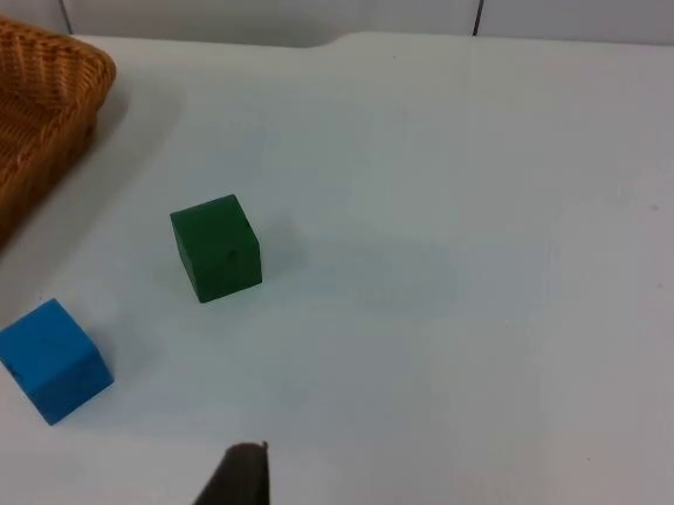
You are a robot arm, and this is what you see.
- the blue cube seen at (52, 358) width, estimated (mm): 49
- camera-to-blue cube seen at (52, 358) distance (mm): 434
- estimated depth of the green cube seen at (215, 247) (mm): 478
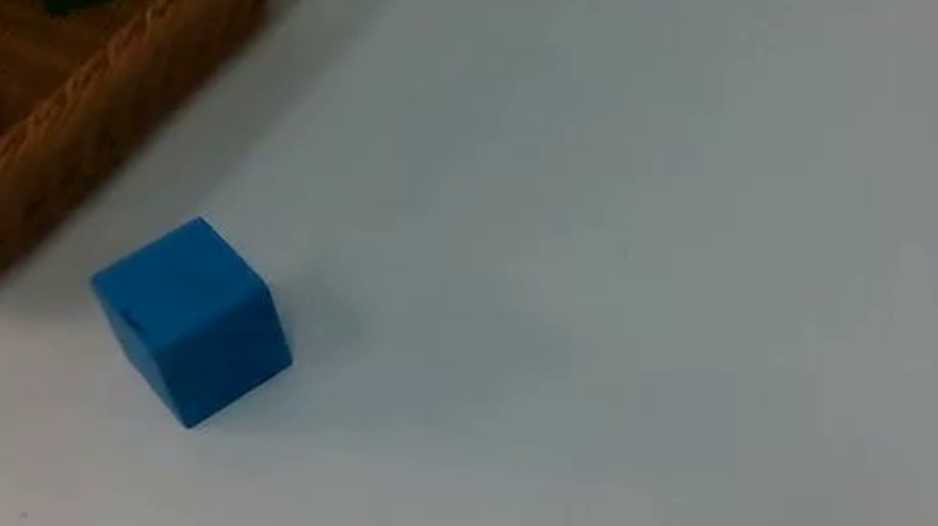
- camera-to-blue cube distance (mm): 452
